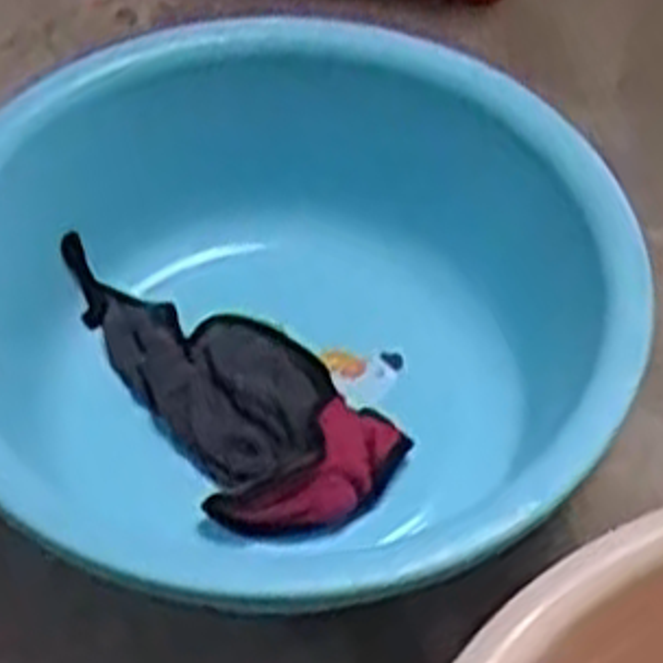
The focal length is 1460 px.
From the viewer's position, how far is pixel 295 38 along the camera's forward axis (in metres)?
0.812

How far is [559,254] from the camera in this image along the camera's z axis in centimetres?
80.1

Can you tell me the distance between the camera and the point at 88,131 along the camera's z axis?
80.3 centimetres

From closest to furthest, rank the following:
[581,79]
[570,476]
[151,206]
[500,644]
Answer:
1. [500,644]
2. [570,476]
3. [151,206]
4. [581,79]

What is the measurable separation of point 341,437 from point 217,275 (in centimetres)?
14.6

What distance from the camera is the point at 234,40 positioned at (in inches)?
32.00

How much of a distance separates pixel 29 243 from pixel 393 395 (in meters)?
0.222

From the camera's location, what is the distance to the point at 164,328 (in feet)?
2.827

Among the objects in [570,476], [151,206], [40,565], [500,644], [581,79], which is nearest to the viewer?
[500,644]

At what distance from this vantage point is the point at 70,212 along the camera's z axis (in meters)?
0.828

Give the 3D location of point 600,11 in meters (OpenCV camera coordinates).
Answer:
(0.191, -0.226, 1.040)

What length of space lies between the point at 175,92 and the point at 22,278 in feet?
0.437

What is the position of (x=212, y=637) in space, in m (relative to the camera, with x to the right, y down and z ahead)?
(-0.060, 0.156, 0.739)

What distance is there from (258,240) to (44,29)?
10.62 inches

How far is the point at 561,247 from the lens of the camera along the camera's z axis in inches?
31.47

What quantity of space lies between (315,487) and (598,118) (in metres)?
0.363

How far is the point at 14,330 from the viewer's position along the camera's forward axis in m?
0.806

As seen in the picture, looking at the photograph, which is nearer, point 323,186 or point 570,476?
point 570,476

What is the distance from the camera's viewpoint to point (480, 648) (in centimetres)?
44.0

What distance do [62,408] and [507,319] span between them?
0.822 ft

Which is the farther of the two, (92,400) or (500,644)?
(92,400)

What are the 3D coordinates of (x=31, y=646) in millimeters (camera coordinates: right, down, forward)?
(-152, 160, 740)
